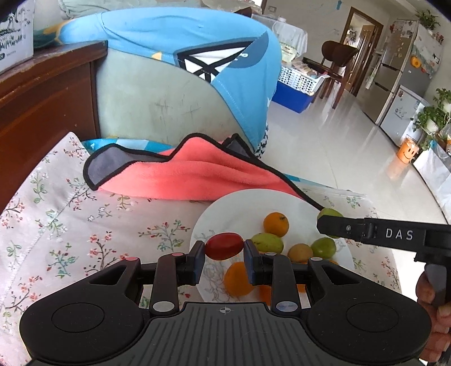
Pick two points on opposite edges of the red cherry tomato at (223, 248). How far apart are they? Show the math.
Actual size ~ 1.8 cm
Edge pixels: (221, 233), (226, 259)
Size in the image = sqrt((226 - 221)**2 + (259 - 233)**2) = 26 px
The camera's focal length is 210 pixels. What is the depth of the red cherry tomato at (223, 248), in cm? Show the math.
Depth = focal length * actual size / size in the image = 210 * 1.8 / 26 = 14.5 cm
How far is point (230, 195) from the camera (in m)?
0.273
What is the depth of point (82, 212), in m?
0.221
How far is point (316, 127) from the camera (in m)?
1.462
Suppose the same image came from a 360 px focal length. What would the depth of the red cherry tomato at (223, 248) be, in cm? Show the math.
Depth = focal length * actual size / size in the image = 360 * 1.8 / 26 = 24.9 cm
